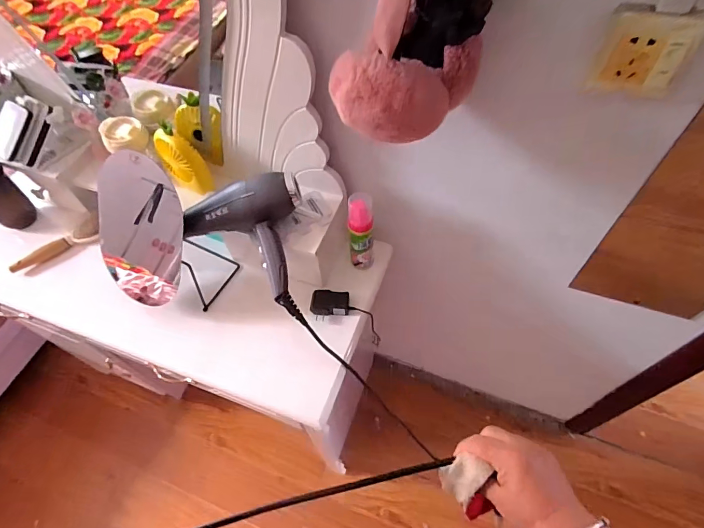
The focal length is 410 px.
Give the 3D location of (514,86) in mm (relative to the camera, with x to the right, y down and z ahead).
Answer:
(236, -257, 597)

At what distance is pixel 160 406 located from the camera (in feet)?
4.085

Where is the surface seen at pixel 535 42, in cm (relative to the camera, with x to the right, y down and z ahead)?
(24.8, -29.9, 55.6)

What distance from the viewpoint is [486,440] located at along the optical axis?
16.28 inches

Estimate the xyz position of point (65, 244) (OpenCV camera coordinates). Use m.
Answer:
(-0.562, -0.038, 0.807)

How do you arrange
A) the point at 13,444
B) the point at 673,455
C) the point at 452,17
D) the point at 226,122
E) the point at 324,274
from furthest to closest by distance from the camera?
the point at 13,444 → the point at 673,455 → the point at 324,274 → the point at 226,122 → the point at 452,17

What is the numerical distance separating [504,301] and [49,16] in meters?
1.971

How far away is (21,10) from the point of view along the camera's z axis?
1627 mm

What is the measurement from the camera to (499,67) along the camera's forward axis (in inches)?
23.55

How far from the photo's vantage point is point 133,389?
4.230 ft

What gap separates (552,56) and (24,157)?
88.1 cm

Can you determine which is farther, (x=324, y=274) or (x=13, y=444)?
(x=13, y=444)

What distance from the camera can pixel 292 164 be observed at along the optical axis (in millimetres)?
712

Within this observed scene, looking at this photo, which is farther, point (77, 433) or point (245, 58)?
point (77, 433)

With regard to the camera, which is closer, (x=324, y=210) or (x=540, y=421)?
(x=324, y=210)

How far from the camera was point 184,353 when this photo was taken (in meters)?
0.811

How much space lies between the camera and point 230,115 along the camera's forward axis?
26.10 inches

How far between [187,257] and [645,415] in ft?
3.805

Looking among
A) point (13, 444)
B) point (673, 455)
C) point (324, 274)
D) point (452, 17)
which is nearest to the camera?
point (452, 17)

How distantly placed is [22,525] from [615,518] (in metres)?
1.559

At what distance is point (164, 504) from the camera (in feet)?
3.778

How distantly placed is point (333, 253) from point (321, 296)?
8.4cm

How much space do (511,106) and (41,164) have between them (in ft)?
2.750
